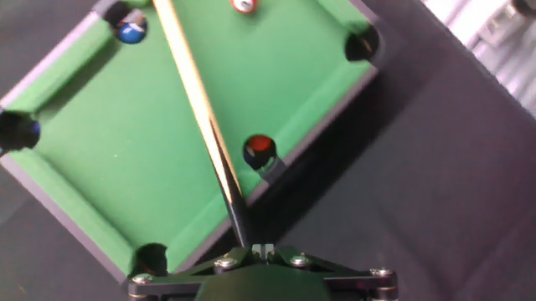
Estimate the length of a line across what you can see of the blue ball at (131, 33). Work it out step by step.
True size ≈ 2.5 cm
Edges: (119, 33), (146, 33)
Size in pixels = 146 − 119 = 27 px
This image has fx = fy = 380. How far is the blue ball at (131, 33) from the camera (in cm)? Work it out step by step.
Depth = focal length × true size / size in pixels = 380 × 2.5 / 27 = 35.2 cm
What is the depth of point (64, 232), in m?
0.405
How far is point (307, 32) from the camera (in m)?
0.374
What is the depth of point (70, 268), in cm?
40.4
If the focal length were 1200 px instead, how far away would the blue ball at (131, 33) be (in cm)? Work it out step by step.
Depth = focal length × true size / size in pixels = 1200 × 2.5 / 27 = 111.1 cm
